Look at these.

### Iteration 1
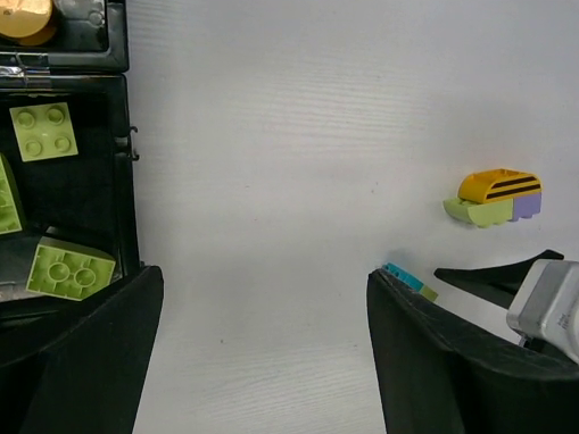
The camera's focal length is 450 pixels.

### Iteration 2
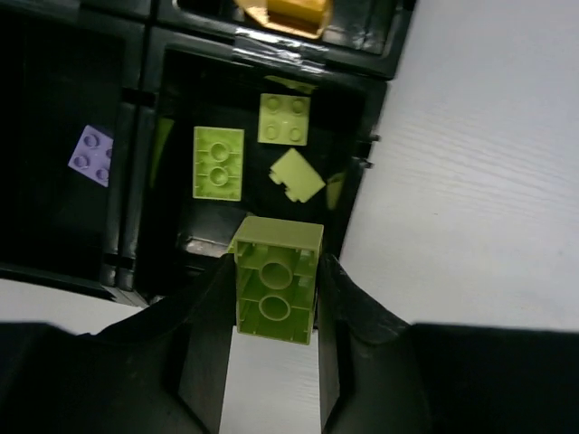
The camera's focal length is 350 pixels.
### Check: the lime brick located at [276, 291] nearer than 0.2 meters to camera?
Yes.

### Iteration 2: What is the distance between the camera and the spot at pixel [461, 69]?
About 0.240 meters.

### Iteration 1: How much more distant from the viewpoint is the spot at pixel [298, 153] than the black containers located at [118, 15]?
About 0.129 meters.

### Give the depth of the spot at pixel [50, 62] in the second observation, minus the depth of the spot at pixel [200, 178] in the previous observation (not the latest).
-0.078 meters.

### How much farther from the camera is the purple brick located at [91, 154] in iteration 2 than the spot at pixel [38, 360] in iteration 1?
0.159 meters.

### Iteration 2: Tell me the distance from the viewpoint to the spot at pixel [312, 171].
About 0.224 meters.

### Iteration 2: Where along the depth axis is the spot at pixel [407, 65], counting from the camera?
About 0.240 meters.

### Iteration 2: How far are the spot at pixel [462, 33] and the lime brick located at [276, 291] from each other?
About 0.218 meters.

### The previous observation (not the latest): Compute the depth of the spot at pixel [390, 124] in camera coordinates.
About 0.358 meters.

